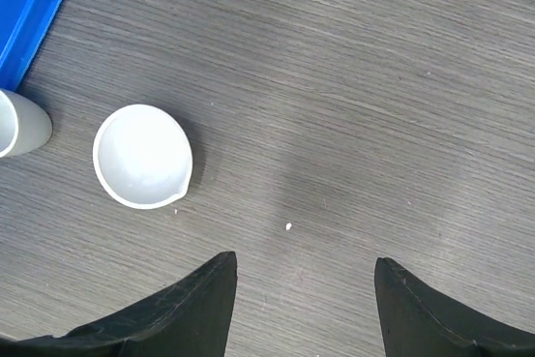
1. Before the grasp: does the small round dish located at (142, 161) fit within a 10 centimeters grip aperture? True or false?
True.
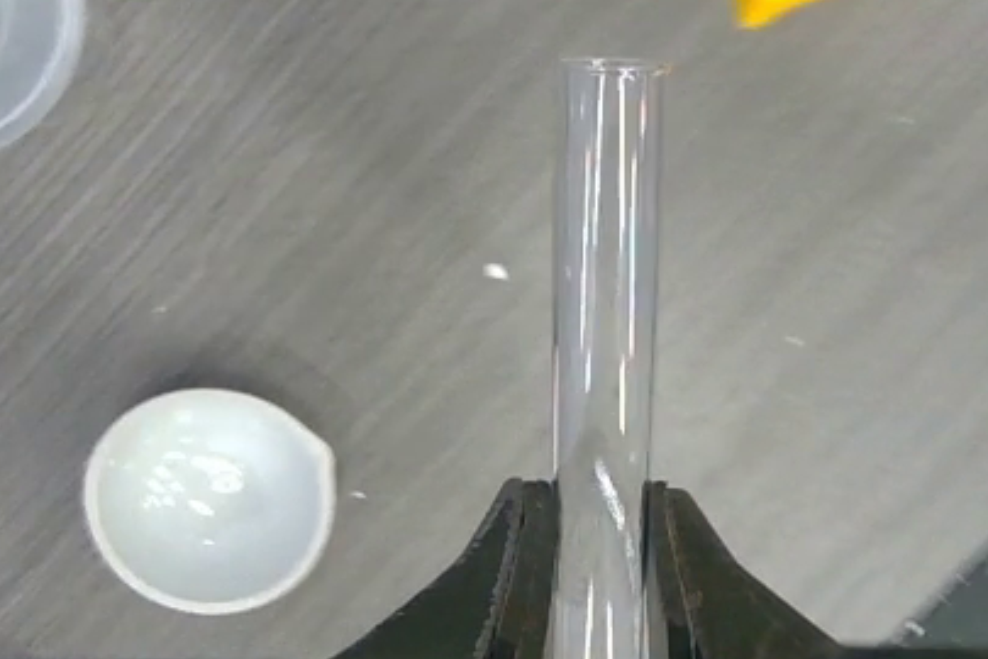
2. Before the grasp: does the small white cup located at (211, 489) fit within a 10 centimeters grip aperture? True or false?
True.
